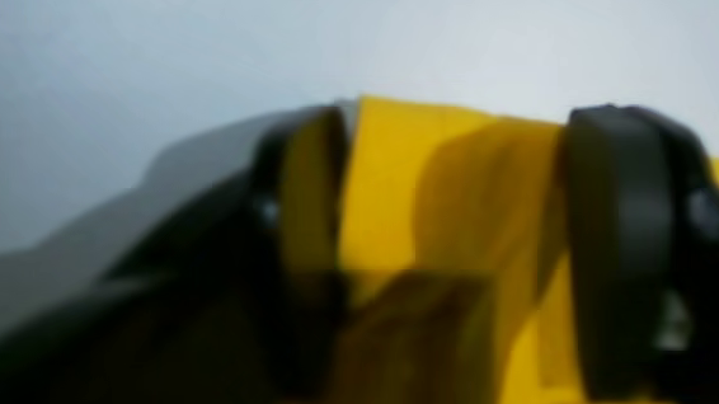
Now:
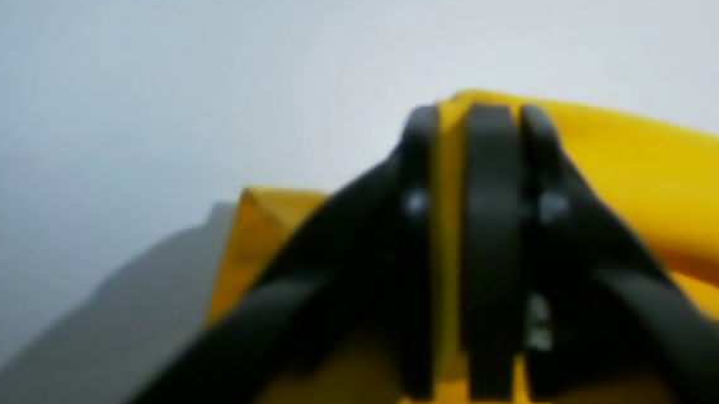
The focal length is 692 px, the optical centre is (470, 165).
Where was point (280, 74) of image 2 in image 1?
[485, 8]
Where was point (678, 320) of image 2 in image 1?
on the gripper
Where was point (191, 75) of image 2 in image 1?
out of view
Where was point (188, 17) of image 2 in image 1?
out of view
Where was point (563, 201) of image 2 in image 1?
on the gripper
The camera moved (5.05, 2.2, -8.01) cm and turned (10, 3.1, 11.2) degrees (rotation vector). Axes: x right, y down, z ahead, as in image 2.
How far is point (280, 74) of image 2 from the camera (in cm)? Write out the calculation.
Match in image 1: (485, 8)
Lens distortion: small
With the camera's turn undone = (485, 8) rotated by (-10, -3.1, -11.2) degrees = (429, 134)
Parallax in x = 429 − 280 = 149 px
Pixels from centre = 429 − 470 = -41 px
Depth = (focal length × move right − pixels from centre × move ahead) / parallax = (692 × 5.05 − (-41) × (-8.01)) / 149 = (3494.6 − 328.41) / 149 = 3166.19 / 149 = 21.2 cm
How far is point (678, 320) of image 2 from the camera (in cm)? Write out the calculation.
Match in image 1: it moves with the camera, so can't triangulate
Depth ≈ 7.2 cm
